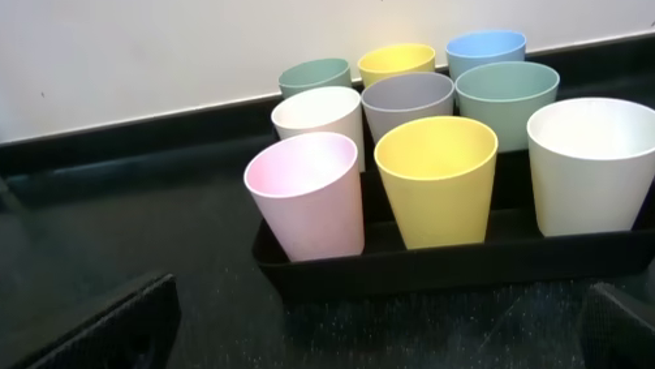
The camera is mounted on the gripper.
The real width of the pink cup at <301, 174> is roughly 67 mm.
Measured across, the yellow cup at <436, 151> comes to 66 mm.
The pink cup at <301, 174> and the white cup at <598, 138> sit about 210 mm from each other.
